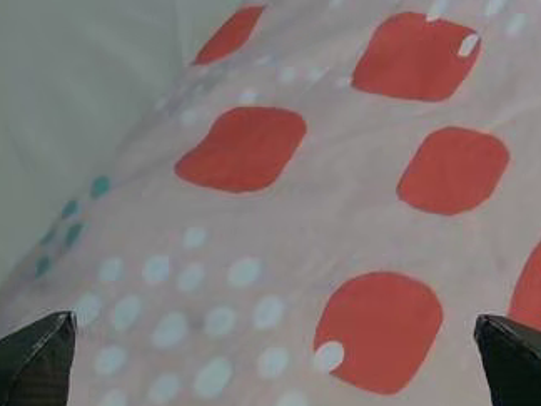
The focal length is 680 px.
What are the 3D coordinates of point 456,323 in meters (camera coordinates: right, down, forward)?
(0.069, 0.045, 0.251)

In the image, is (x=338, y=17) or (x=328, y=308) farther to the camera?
(x=338, y=17)

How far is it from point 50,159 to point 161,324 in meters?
0.30

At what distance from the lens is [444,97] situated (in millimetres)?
311

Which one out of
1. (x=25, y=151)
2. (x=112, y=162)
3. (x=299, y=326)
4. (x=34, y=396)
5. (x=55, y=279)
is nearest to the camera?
(x=34, y=396)

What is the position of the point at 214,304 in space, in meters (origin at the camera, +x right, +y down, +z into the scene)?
(-0.022, 0.042, 0.276)

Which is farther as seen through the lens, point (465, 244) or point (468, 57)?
point (468, 57)

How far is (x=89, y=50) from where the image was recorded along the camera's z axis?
604 millimetres

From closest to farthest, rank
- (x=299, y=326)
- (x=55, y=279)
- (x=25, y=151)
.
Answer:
(x=299, y=326) < (x=55, y=279) < (x=25, y=151)

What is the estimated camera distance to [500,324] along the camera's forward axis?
0.354 feet

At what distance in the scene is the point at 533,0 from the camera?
33.5 centimetres

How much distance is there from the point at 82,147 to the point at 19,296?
231 millimetres

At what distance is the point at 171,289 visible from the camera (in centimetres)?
28.5

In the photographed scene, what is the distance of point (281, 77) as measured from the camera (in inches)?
13.74

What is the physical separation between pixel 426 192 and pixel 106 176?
0.570 ft

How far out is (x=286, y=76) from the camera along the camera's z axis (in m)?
0.35

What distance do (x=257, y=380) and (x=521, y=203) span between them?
125 millimetres

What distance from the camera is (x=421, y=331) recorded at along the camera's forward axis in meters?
0.25

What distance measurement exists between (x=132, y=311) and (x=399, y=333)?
0.366ft

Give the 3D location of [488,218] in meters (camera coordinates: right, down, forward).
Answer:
(0.086, 0.006, 0.272)

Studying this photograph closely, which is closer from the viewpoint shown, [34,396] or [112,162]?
[34,396]

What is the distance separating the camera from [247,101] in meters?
0.35

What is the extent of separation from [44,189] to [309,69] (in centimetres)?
26.1
